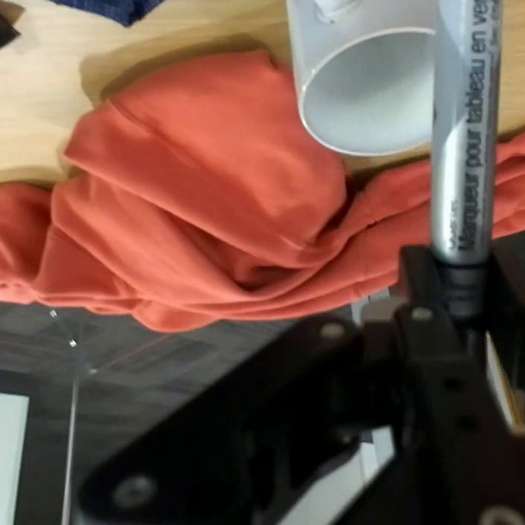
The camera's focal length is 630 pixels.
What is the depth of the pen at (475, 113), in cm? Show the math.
Real span ~ 1.5 cm
Endpoints: (434, 112), (498, 115)
Span in the image = sqrt((498 - 434)**2 + (115 - 112)**2) = 64 px
Depth = focal length * real span / span in the image = 630 * 1.5 / 64 = 14.8 cm
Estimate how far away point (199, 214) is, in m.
0.453
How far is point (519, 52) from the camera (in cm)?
46.5
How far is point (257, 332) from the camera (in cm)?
272.6
